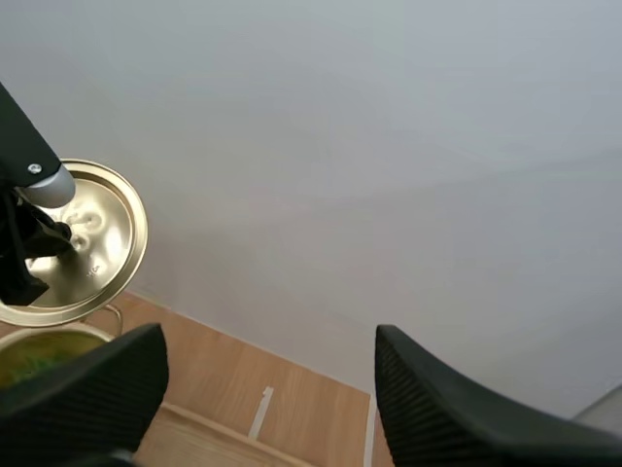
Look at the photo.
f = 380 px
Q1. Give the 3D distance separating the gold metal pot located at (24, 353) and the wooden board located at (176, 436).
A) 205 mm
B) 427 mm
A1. A) 205 mm

